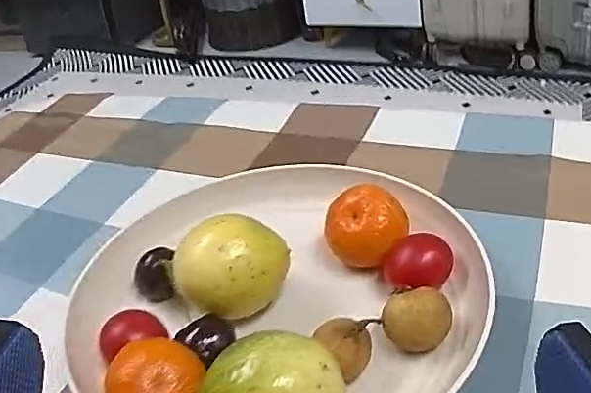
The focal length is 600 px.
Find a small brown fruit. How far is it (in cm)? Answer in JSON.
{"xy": [416, 317], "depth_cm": 26.5}
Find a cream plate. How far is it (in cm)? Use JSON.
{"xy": [399, 392], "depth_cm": 25.7}
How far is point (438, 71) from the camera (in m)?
1.740
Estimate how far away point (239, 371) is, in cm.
21.8
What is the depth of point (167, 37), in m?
2.272
